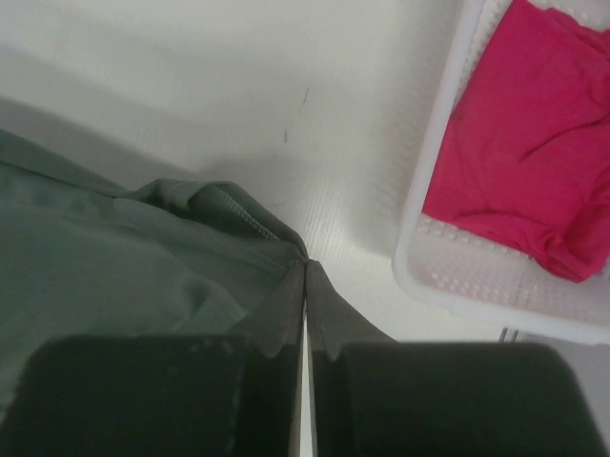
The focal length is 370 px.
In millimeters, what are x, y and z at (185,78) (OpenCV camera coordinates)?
(-114, -147, 349)

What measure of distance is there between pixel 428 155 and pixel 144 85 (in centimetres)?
26.6

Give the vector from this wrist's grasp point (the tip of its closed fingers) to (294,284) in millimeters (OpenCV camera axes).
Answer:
(-2, -1, -31)

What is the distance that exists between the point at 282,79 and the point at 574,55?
28.5cm

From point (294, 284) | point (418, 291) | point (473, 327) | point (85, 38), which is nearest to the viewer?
point (294, 284)

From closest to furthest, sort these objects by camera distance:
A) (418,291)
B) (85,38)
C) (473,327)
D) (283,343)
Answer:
(283,343) < (418,291) < (85,38) < (473,327)

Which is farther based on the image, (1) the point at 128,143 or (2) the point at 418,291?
(1) the point at 128,143

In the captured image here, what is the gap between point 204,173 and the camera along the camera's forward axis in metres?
0.364

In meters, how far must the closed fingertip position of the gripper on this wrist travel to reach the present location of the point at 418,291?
0.171

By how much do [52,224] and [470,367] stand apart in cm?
38.2

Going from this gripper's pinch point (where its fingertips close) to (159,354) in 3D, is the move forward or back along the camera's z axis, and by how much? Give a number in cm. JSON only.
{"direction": "back", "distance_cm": 11.6}

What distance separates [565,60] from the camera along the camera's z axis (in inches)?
14.13

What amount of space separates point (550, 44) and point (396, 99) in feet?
0.507

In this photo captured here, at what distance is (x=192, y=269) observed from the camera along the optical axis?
340 millimetres

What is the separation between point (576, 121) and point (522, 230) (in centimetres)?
12.1

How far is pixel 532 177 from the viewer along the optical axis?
37.1 cm

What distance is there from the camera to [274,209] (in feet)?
1.232

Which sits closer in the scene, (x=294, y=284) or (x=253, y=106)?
(x=294, y=284)

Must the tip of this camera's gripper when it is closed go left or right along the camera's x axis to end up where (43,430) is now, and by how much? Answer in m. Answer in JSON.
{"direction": "left", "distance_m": 0.020}

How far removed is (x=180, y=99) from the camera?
1.154 ft

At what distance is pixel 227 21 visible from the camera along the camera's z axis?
34.6cm

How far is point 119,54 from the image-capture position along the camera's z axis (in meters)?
0.341

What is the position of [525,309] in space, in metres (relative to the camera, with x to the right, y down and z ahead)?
(0.185, 0.065, 0.311)

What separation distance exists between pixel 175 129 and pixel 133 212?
0.092 meters

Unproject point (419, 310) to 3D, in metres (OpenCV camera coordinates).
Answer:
(0.125, 0.086, 0.410)

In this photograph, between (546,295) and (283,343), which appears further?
(546,295)

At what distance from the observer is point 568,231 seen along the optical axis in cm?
38.3
